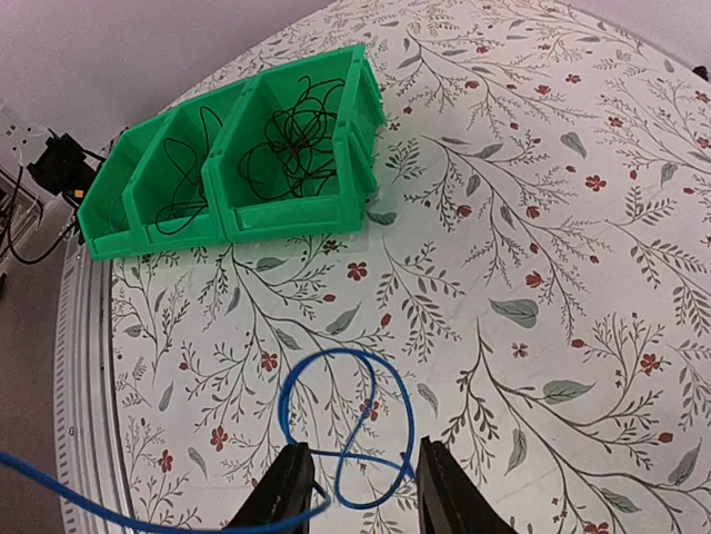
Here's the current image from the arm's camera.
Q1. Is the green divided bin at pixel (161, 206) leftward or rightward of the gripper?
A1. left

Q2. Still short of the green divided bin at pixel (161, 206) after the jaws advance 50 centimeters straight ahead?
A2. no

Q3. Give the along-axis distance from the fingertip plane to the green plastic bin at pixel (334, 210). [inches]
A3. about 7.9 inches

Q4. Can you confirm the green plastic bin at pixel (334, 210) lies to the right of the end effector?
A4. no

